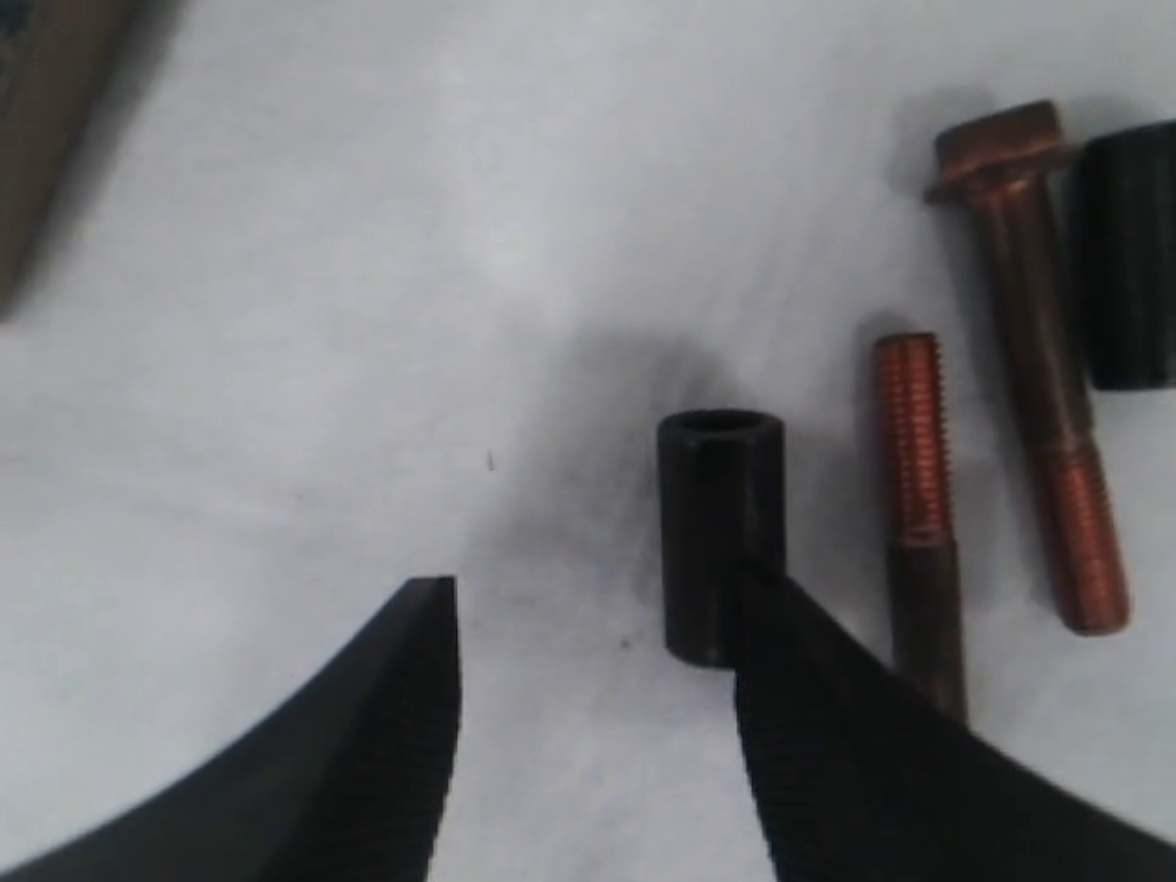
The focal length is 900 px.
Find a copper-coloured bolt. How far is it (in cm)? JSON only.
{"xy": [998, 157], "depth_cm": 11.9}
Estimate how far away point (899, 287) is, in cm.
13.6
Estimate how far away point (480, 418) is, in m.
0.14
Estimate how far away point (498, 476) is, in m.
0.14
